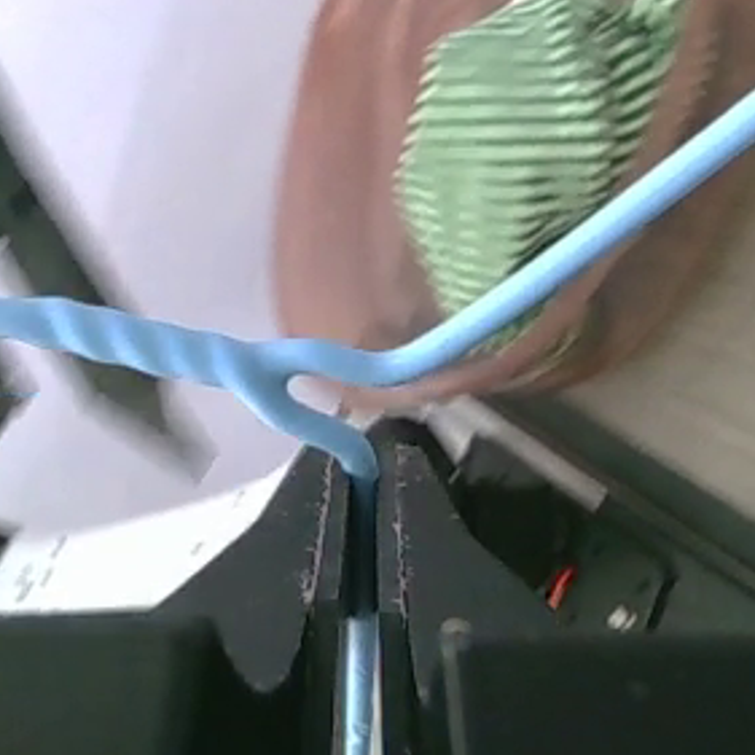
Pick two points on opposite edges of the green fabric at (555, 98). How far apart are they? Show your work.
Physical size ≈ 17.0 cm
Edges: (401, 213), (688, 1)
Apparent size = √((688 - 401)² + (213 - 1)²) = 357 px
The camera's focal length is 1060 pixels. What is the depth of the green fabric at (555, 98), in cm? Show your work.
Distance from the camera = focal length × physical size / apparent size = 1060 × 17.0 / 357 = 50.5 cm
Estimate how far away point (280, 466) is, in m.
0.88
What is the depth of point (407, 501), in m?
0.12
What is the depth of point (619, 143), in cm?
48.8
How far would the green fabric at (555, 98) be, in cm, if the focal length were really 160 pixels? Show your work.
Distance from the camera = focal length × physical size / apparent size = 160 × 17.0 / 357 = 7.6 cm
